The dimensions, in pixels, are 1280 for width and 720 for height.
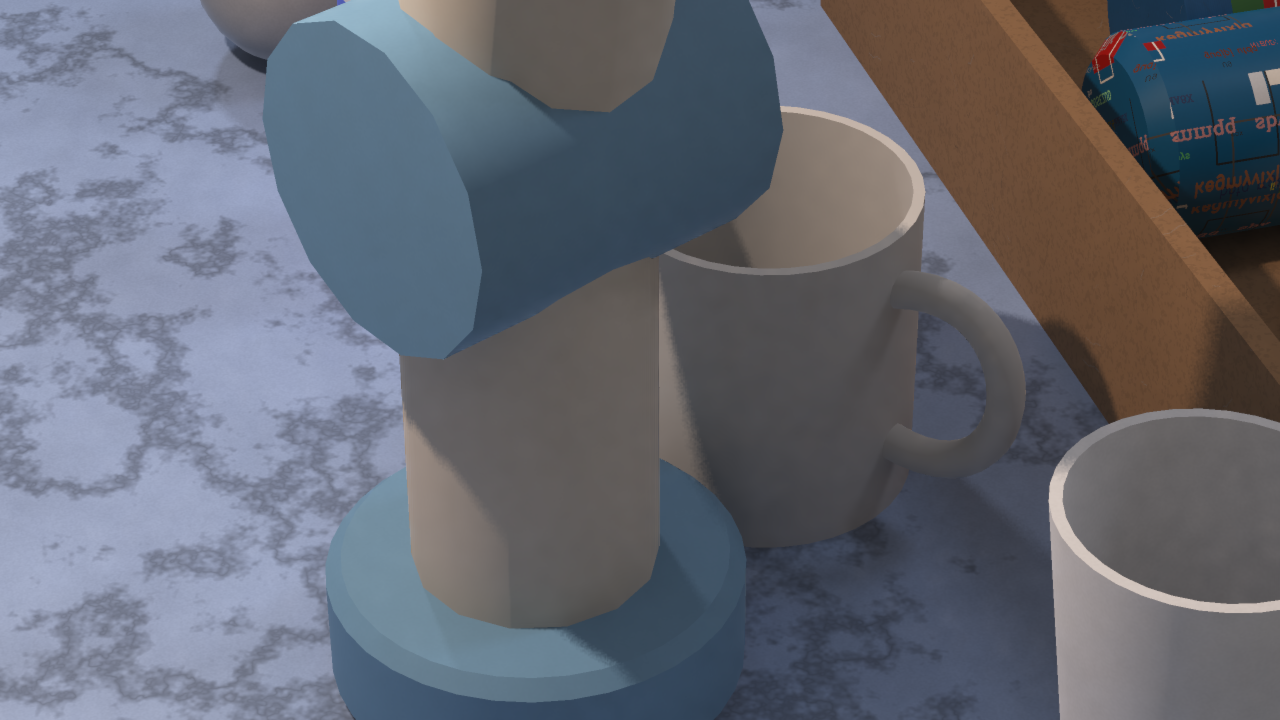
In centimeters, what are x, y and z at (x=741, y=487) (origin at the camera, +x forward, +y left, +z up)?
(81.9, -2.6, -3.3)

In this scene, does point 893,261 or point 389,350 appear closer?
point 893,261

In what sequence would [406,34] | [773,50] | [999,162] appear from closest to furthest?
[406,34], [999,162], [773,50]

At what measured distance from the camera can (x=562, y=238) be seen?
66.9 cm

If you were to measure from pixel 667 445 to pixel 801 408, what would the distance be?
0.129 ft

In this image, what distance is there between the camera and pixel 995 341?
2.591 ft

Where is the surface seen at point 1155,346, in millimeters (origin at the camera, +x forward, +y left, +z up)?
(831, -136, 4)

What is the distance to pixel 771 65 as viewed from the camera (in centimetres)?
69.4

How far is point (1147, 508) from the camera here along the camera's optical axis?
723 millimetres

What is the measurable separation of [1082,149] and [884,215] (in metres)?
0.061

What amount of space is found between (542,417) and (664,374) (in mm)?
100

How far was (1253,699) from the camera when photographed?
675 mm

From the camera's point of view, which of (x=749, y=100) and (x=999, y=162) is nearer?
(x=749, y=100)

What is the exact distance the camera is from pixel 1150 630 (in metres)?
0.666

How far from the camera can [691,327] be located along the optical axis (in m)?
0.795

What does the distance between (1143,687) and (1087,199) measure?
0.706 ft

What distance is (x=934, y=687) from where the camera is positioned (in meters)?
0.784

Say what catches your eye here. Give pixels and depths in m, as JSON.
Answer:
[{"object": "mug", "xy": [818, 343], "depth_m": 0.794}]
